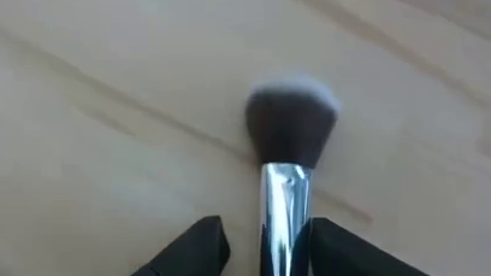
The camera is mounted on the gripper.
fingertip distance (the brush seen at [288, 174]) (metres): 0.019
